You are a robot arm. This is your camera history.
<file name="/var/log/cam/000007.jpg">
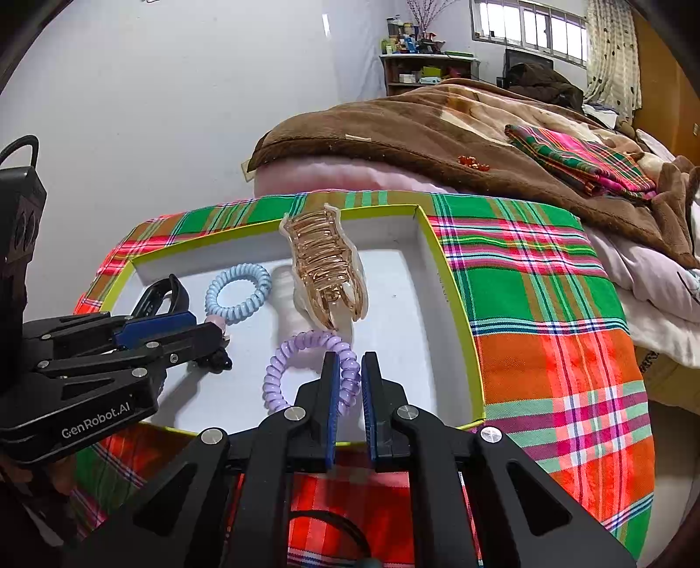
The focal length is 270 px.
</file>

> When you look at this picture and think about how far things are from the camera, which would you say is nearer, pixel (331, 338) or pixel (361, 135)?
Should be pixel (331, 338).
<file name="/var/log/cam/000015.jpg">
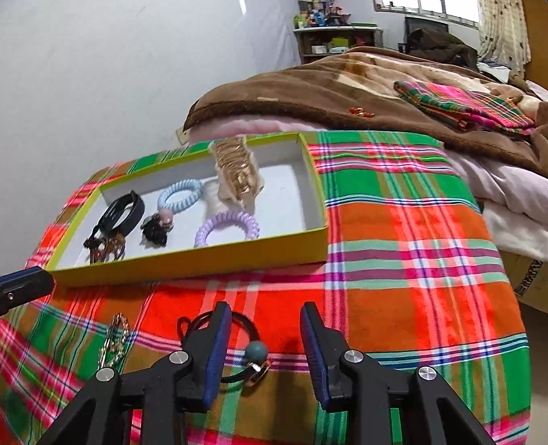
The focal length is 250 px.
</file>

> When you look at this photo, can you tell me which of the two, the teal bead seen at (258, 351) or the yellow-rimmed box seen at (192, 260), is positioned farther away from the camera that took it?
The yellow-rimmed box.
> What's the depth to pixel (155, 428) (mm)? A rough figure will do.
Depth: 41 millimetres.
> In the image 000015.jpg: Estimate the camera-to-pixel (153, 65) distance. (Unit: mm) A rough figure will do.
About 894 millimetres from the camera.
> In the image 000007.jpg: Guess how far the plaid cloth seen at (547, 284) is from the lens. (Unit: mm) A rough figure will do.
The camera is 158 millimetres from the plaid cloth seen at (547, 284).
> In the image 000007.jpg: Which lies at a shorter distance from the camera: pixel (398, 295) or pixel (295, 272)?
Pixel (295, 272), it seems.
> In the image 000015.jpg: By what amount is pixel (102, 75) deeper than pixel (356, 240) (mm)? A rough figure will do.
I'd say 528 millimetres.
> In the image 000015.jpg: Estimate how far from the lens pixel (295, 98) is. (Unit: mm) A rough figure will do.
About 455 millimetres.
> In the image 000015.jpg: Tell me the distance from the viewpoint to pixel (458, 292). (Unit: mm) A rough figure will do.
Maybe 129 millimetres.
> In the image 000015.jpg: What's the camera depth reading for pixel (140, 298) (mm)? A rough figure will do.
Maybe 173 millimetres.
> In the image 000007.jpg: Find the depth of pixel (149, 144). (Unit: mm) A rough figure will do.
615 millimetres or so.
